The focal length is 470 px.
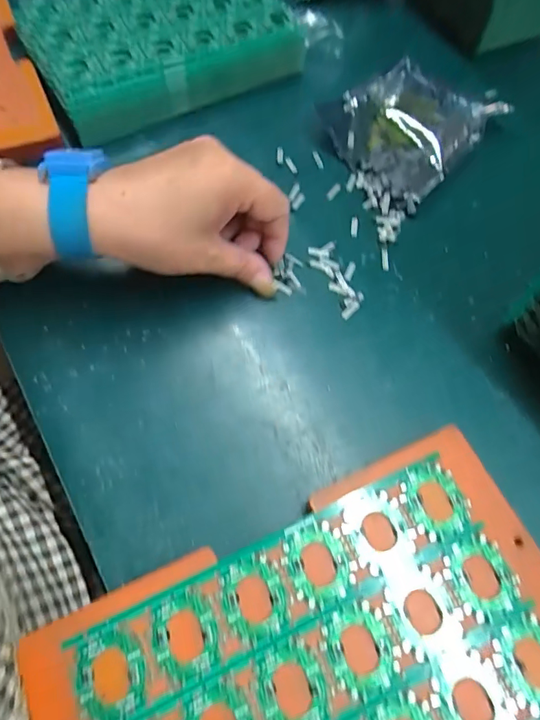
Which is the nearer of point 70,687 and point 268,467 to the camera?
point 70,687

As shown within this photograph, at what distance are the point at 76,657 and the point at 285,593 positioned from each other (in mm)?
95

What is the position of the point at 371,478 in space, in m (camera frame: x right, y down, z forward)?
(0.053, 0.061, 0.245)

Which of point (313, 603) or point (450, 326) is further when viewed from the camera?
point (450, 326)

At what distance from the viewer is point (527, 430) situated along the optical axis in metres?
0.278

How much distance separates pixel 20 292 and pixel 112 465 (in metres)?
0.131

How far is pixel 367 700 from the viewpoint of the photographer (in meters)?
0.203

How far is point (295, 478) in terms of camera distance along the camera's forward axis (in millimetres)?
259

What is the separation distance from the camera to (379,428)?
0.278 meters

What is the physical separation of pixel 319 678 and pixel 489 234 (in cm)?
29.9

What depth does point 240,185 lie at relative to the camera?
255mm

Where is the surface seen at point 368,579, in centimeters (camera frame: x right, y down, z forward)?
(4.7, 10.4, 22.3)

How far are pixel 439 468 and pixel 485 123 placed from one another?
0.282 m

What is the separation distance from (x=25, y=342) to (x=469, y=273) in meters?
0.291

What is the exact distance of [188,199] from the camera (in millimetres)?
246

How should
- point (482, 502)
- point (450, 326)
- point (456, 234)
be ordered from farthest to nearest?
point (456, 234) → point (450, 326) → point (482, 502)

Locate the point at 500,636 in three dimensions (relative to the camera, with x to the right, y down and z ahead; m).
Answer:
(0.105, 0.126, 0.215)

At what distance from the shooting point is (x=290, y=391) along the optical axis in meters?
0.286

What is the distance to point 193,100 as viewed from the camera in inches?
14.86

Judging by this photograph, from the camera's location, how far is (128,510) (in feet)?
0.816

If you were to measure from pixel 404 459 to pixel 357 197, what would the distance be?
0.200 metres

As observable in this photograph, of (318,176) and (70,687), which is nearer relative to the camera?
(70,687)

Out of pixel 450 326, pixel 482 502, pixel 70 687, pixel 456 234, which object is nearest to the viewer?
pixel 70 687
